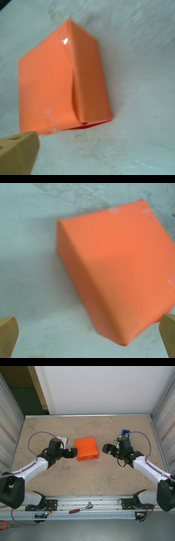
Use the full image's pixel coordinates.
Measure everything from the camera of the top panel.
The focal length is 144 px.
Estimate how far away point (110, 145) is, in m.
0.23
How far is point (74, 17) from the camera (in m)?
0.32
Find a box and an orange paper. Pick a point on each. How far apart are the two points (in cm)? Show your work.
Box: pixel (57, 84), depth: about 20.0 cm
Orange paper: pixel (87, 73), depth: about 20.8 cm
Difference across the image: about 4.4 cm
Depth difference = 20.8 - 20.0 = 0.8 cm
Distance = sqrt(difference across the image^2 + depth difference^2) = sqrt(4.4^2 + 0.8^2) = 4.5 cm
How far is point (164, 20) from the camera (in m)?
0.20
